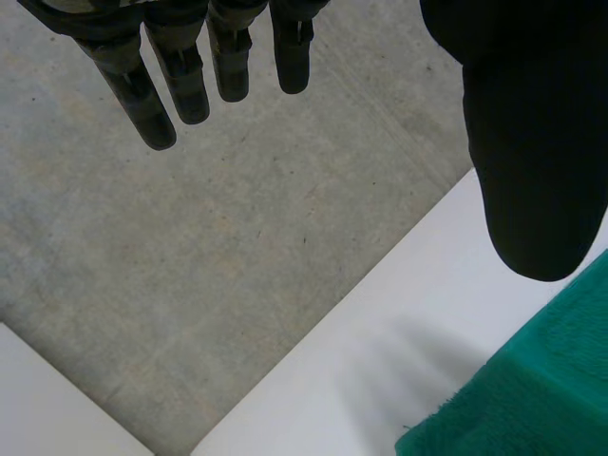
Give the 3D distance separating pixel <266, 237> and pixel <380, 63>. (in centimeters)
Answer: 30.1 cm.
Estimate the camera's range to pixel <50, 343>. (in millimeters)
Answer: 500 mm.
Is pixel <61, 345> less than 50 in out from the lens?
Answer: Yes.
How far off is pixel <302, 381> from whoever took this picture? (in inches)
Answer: 17.4 in.
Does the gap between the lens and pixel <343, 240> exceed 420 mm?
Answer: Yes.
